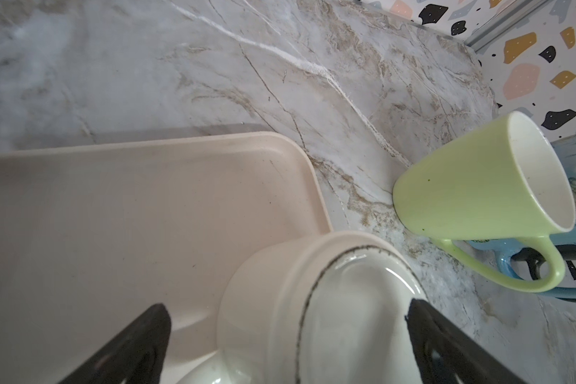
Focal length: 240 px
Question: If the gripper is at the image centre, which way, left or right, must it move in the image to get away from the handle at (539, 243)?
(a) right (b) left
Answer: (b) left

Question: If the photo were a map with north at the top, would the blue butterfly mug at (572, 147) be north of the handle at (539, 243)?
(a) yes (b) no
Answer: (a) yes

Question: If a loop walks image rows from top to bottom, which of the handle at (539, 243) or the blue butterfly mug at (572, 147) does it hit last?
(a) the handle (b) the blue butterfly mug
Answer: (a) the handle

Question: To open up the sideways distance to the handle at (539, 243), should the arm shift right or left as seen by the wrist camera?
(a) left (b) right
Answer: (a) left

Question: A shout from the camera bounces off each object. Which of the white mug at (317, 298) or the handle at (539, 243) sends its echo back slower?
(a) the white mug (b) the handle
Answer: (b) the handle

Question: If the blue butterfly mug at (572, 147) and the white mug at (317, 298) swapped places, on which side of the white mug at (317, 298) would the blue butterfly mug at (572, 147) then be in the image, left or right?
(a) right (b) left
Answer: (b) left

